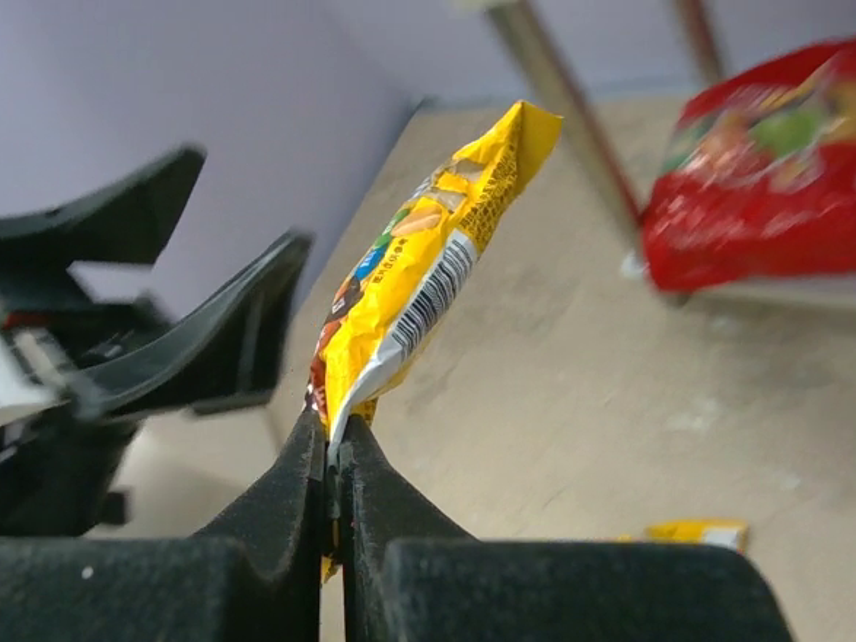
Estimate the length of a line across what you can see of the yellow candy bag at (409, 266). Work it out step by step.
Actual size ≈ 2.2 cm
Edge pixels: (375, 244), (455, 295)
Apparent size = √((455 - 375)² + (295 - 244)²) = 95 px
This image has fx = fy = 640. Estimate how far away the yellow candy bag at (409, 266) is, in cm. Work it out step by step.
Distance = focal length × actual size / apparent size = 640 × 2.2 / 95 = 14.8 cm
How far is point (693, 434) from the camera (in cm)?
48.5
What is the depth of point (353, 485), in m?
0.100
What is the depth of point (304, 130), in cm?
88.4
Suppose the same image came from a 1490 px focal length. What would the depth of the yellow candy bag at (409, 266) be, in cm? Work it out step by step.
Distance = focal length × actual size / apparent size = 1490 × 2.2 / 95 = 34.5 cm
